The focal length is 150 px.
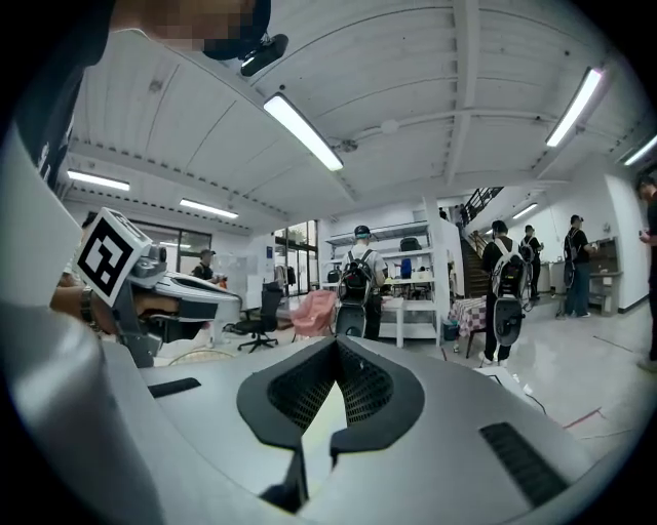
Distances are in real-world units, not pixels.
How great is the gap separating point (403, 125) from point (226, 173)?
2692mm

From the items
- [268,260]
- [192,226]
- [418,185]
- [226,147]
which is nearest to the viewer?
[226,147]

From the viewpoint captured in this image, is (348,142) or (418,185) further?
(418,185)

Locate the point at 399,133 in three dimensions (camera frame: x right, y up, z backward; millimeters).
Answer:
(819, 1631, -1551)

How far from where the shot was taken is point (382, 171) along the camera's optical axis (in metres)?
2.368

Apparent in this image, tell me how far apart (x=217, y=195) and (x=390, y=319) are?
4.111m

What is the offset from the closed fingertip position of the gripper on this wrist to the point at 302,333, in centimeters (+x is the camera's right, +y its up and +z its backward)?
(-49.5, -104.5, -211.8)

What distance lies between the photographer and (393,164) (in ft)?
7.114

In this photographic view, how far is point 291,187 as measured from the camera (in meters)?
2.709

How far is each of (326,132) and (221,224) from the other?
4.119 m

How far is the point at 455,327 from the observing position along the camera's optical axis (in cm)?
187.4

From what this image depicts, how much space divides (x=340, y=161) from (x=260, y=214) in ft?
9.186

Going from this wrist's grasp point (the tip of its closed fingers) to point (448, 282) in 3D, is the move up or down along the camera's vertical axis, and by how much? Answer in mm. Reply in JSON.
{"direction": "down", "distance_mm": 267}

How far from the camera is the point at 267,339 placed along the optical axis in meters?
2.210

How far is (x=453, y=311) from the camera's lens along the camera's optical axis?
1.955m

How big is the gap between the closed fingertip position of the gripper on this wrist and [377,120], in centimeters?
217.2

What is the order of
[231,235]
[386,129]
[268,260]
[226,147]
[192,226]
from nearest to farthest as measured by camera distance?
[386,129], [226,147], [192,226], [231,235], [268,260]

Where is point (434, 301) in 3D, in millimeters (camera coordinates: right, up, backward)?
(1587, -636, -2193)

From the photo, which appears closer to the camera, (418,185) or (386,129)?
(386,129)

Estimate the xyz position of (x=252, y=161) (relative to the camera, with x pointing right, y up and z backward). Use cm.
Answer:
(-123.0, 149.4, -190.2)

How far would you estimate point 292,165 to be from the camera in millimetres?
2119

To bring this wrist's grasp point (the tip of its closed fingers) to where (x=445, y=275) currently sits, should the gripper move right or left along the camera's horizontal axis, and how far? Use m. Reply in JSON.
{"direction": "right", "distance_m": 1.733}

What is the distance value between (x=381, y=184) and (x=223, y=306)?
3182mm

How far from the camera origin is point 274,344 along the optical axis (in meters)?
2.311

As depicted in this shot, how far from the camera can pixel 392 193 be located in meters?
2.773

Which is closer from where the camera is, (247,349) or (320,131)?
(320,131)

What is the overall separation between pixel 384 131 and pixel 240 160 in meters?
1.978
